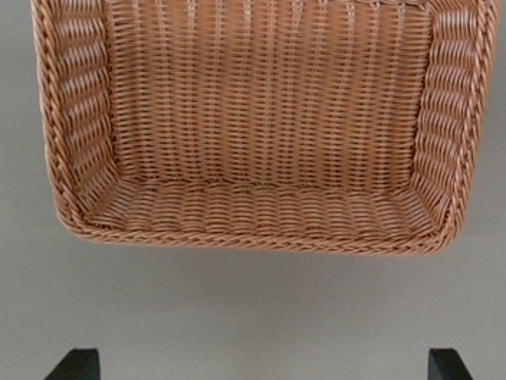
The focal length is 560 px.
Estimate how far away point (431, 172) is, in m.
0.500
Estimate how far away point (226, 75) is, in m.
0.480
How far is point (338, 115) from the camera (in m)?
0.499
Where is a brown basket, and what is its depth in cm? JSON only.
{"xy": [243, 94], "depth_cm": 48.7}
